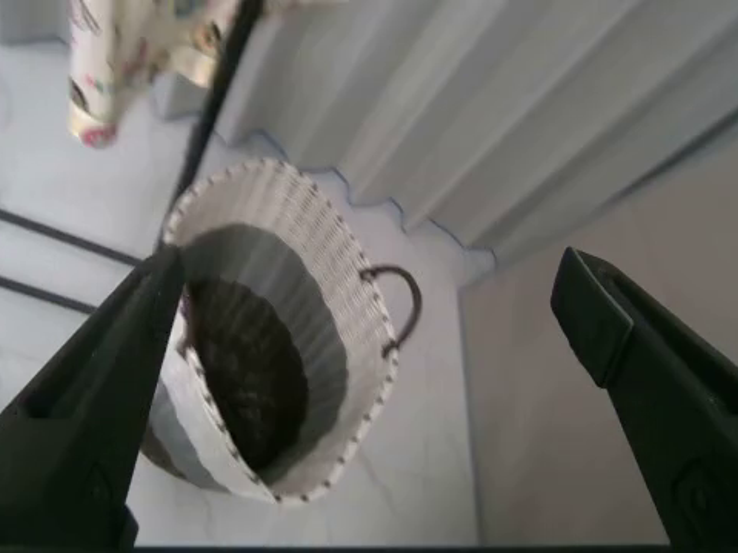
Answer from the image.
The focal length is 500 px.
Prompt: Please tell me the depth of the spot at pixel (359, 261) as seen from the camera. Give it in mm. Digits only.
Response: 810

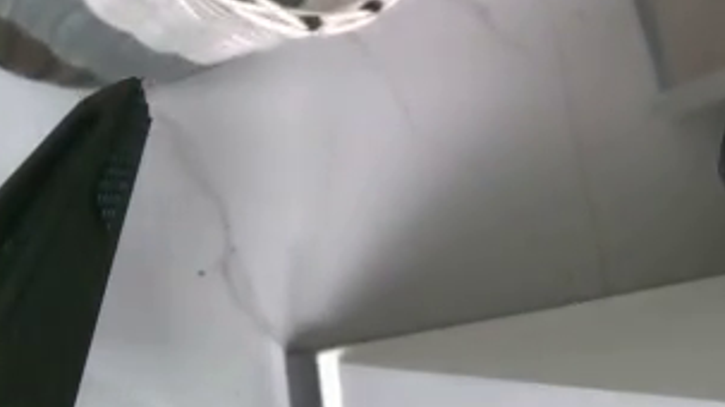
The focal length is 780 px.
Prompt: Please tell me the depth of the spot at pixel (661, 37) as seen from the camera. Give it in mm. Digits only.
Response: 990

